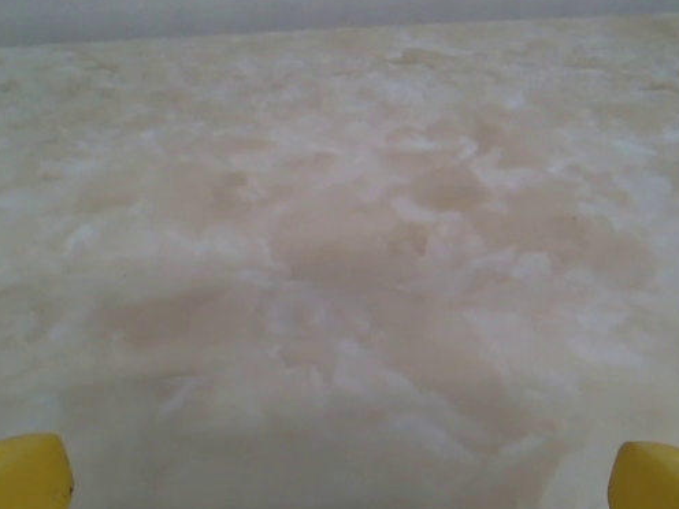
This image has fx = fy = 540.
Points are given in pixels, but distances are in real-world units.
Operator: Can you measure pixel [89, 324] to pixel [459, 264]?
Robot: ~15.6 cm
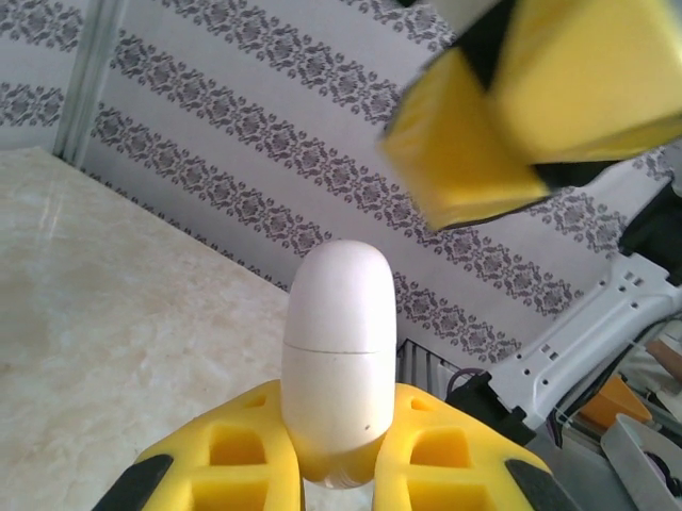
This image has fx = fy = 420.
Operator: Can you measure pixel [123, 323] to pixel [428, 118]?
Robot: ~46.1 cm
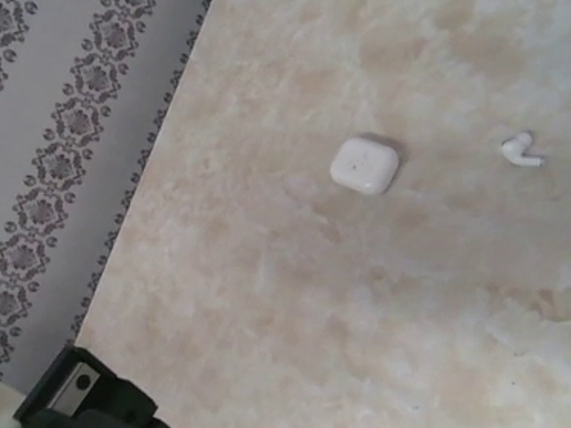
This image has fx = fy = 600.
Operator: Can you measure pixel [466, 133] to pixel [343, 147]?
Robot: ~10.5 cm
